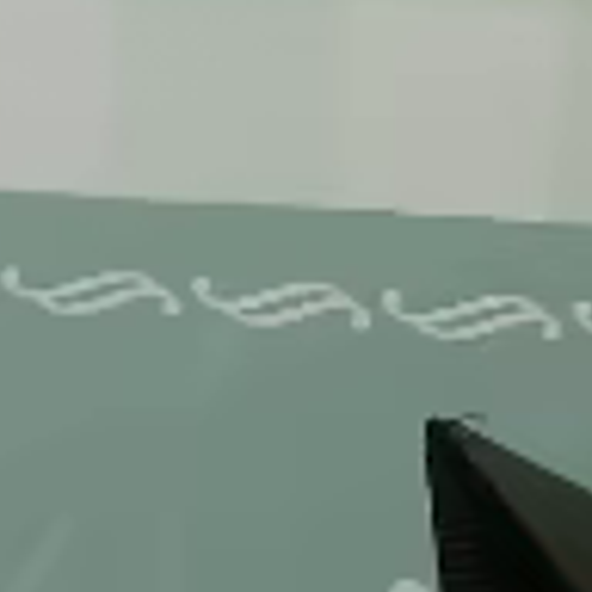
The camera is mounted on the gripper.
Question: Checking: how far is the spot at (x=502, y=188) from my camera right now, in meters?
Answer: approximately 0.269 m

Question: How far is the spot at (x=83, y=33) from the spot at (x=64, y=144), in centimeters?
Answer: approximately 2.0 cm

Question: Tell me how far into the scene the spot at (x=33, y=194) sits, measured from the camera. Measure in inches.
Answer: approximately 10.4 in

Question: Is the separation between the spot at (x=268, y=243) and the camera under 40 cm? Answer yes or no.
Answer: yes

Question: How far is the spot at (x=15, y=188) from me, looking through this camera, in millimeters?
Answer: approximately 264 mm

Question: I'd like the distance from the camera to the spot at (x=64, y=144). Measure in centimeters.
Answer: approximately 26.2 cm

